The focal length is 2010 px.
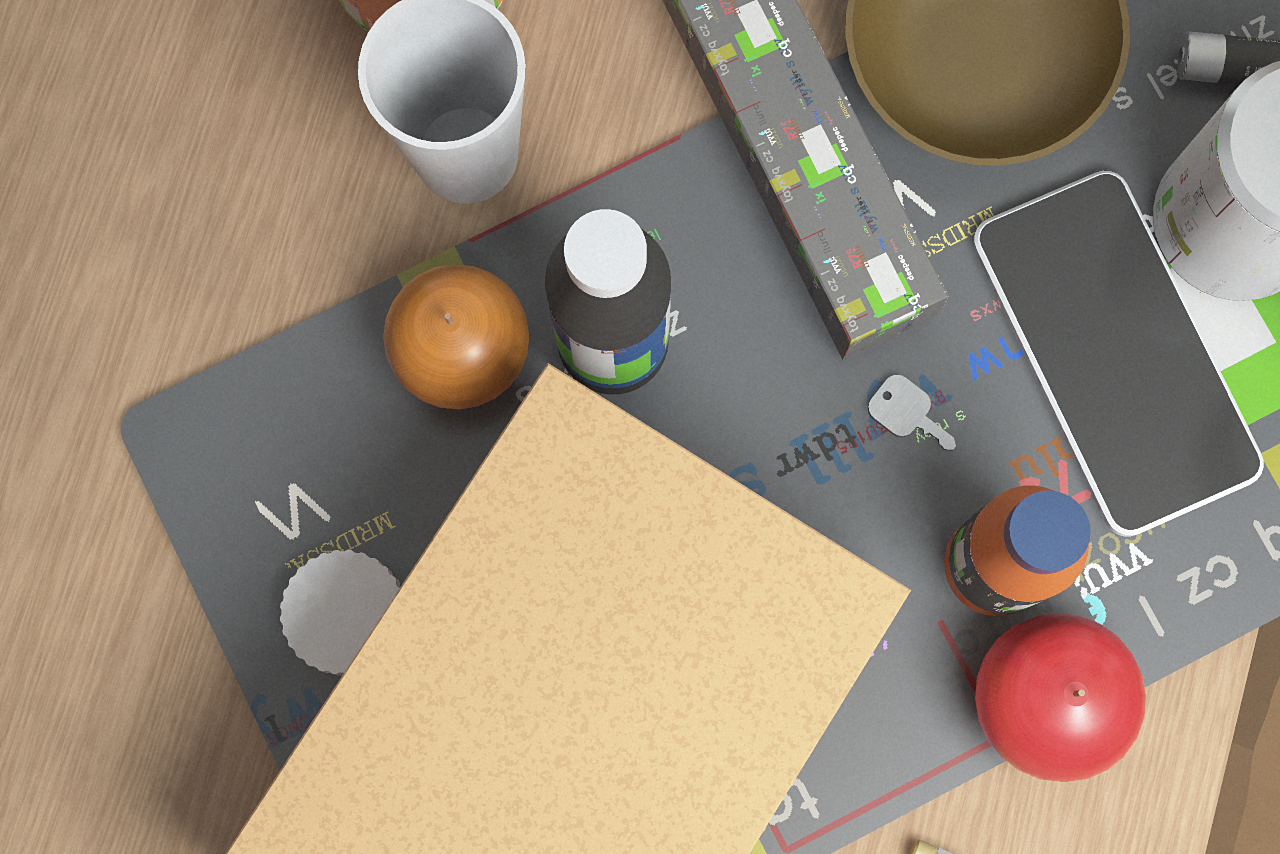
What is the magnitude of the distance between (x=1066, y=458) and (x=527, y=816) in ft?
0.939

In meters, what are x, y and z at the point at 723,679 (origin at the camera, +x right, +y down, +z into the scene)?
(0.032, 0.096, 0.766)

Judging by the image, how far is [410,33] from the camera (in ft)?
2.679

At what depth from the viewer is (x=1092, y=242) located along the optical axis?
87.8cm

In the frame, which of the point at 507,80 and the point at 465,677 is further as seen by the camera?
the point at 507,80

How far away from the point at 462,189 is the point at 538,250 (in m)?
0.047

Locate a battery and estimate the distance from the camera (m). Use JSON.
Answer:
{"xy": [1224, 57], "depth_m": 0.879}

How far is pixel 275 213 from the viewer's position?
0.894 metres

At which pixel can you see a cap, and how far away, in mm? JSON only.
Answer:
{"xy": [335, 607], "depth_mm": 845}

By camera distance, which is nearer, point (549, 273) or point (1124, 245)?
point (549, 273)

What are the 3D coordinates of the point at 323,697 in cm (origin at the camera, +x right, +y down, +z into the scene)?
(-13.4, 11.5, 85.4)

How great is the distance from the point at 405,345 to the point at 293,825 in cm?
20.0

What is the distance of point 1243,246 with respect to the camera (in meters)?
0.809

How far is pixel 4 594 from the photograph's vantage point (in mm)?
865

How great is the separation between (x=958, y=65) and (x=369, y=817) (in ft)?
1.369

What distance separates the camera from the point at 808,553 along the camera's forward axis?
2.540 feet

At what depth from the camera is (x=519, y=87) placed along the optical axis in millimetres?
789

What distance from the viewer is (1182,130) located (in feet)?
2.937

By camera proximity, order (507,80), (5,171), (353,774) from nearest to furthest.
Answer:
(353,774), (507,80), (5,171)
